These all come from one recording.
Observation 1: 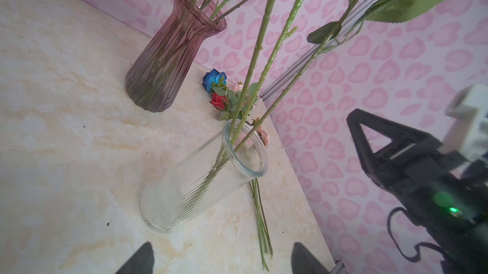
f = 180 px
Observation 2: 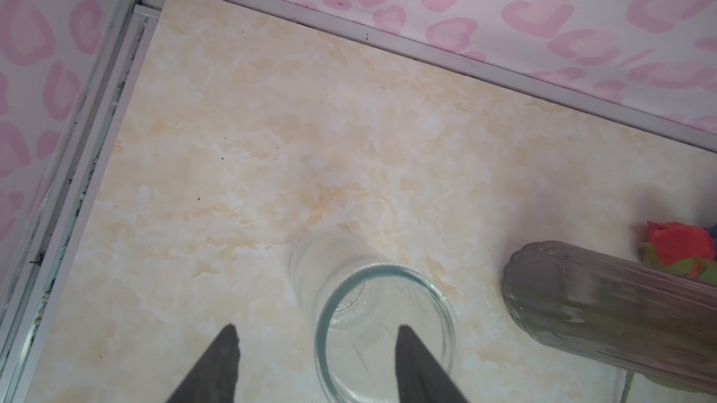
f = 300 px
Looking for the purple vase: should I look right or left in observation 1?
left
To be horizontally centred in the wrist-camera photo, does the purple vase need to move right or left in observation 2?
left
